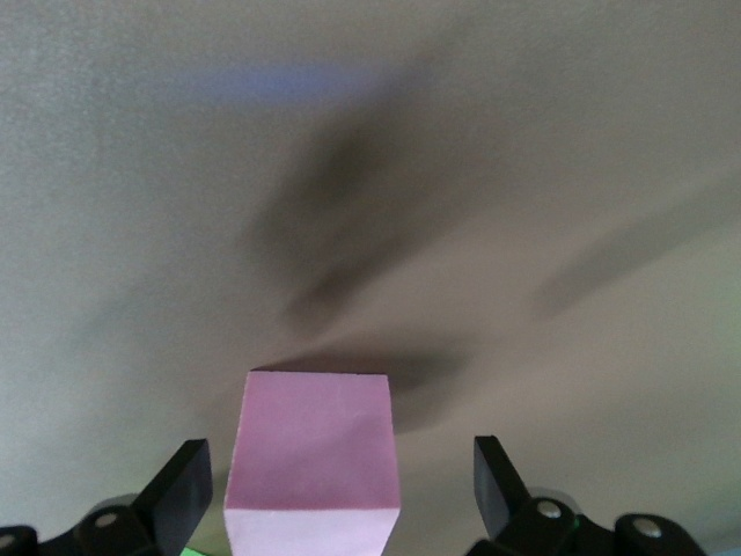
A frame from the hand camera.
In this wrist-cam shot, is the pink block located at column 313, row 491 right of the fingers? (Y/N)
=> N
